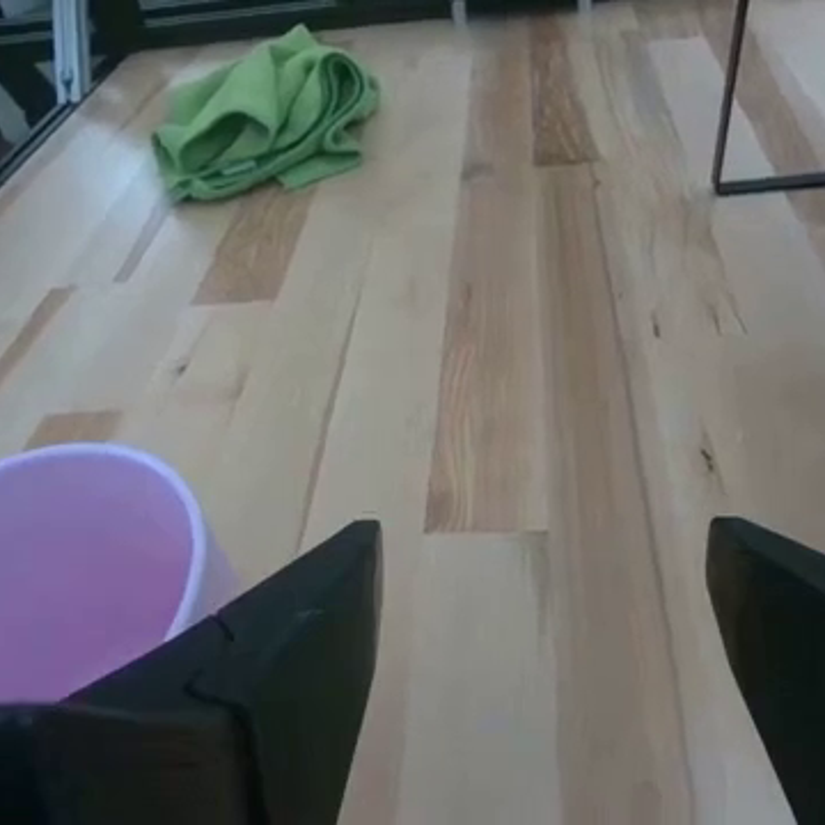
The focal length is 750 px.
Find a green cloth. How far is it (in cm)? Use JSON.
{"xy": [260, 118], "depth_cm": 43.8}
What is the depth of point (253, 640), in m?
0.07
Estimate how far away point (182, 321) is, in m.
0.37
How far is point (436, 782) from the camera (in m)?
0.21
